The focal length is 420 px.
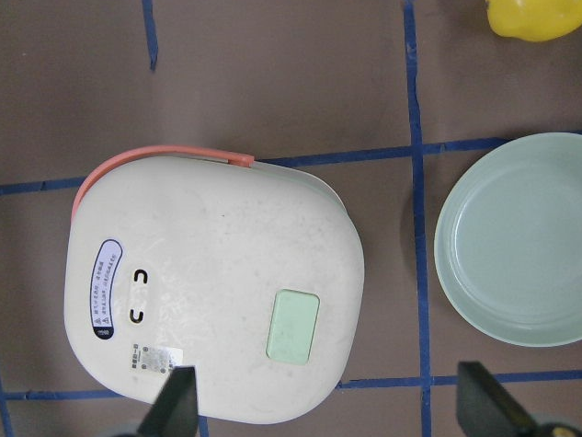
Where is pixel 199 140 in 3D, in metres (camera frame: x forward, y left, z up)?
(0.423, 0.090, 0.078)

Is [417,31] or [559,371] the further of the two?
[559,371]

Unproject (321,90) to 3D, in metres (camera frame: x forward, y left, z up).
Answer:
(0.403, -0.029, 0.122)

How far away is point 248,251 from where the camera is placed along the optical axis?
9.63 inches

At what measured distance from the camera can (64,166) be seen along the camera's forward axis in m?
0.442

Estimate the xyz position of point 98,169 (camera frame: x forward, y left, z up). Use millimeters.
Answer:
(285, 129, 33)

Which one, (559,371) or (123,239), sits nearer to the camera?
(123,239)

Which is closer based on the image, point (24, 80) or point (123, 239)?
point (123, 239)

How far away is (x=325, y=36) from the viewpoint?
1.292 feet

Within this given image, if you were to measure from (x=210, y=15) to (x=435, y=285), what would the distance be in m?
0.342

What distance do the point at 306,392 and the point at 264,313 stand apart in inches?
2.25

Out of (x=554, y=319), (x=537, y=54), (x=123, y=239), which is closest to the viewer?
(x=123, y=239)

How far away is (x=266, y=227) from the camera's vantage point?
24.3 cm

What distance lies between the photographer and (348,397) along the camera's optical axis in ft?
1.494

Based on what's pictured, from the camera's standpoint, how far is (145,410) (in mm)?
482

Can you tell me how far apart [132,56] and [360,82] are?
223mm

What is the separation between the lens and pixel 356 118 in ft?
1.325

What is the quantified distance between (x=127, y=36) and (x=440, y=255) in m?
0.367

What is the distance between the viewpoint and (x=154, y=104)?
0.421 meters

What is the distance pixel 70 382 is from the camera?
48.6 cm

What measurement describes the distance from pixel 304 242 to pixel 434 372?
28.3 cm

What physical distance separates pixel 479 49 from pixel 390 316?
26.9cm

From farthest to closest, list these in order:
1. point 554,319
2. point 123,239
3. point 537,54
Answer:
point 554,319 > point 537,54 > point 123,239
